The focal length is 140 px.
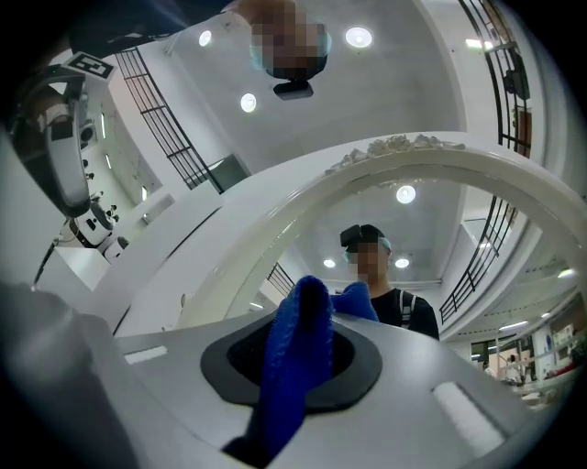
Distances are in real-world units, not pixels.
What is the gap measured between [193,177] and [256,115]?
2441mm

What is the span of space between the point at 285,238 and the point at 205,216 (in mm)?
1024

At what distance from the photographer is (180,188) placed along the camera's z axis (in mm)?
2663

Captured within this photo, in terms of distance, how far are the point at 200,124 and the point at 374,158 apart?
5.048 m

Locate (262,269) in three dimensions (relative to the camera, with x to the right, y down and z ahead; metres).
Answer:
(-0.049, 0.053, 0.220)

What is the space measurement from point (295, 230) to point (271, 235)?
56 mm

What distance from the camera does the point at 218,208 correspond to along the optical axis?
1100 mm

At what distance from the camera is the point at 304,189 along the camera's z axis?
0.904 ft

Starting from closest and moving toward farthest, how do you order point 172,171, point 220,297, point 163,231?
point 220,297 < point 163,231 < point 172,171

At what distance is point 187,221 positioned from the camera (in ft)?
2.891

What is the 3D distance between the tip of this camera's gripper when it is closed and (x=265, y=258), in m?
0.126

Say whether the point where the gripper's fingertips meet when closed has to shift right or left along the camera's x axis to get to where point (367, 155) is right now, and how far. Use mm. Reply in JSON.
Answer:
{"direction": "right", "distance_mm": 174}

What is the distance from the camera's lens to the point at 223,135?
3.622 m

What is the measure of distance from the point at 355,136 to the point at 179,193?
455.8cm

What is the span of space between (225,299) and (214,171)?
442.3cm

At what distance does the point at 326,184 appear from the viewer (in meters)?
0.275

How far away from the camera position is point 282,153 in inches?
151.11

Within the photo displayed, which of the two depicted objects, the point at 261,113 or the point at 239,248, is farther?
the point at 261,113

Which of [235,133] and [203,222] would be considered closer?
[203,222]

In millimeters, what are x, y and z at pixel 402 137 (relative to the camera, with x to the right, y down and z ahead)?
(241, -220, 219)

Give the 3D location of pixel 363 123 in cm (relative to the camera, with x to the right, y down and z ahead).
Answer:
(172.0, -277.6, 258.8)

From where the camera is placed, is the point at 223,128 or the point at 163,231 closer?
the point at 163,231

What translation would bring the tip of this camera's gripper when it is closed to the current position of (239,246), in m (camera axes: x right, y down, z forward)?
(-0.078, -0.038, 0.107)

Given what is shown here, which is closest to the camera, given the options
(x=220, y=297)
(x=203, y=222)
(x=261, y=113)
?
(x=220, y=297)

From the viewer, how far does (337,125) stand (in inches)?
113.07

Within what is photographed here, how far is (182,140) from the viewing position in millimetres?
2656

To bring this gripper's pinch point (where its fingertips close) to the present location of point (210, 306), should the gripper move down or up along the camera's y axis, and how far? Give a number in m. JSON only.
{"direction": "down", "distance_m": 0.036}
